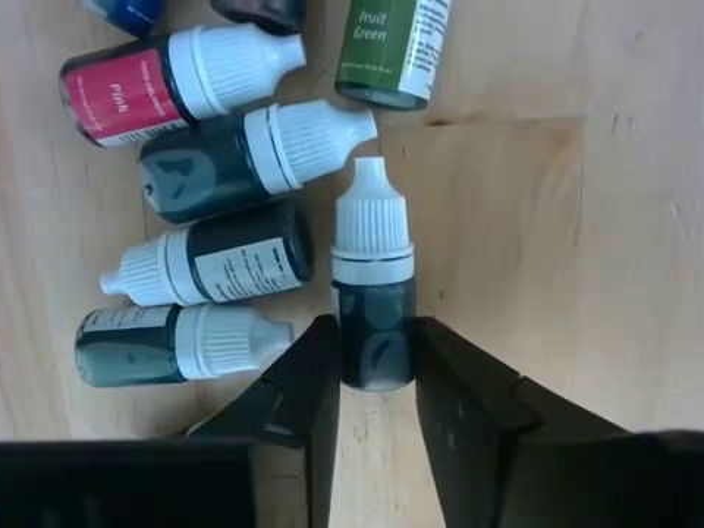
> Pixel 536,437 closer than 10 centimeters to the lens? Return JSON.
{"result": true}
> What's the depth to pixel 294,131? Answer in centimetres. Roughly is fine. Return JSON.
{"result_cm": 9}
> How far back from the lens is pixel 506,451? Answer in centimetres. Roughly is fine. Return JSON.
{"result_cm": 7}
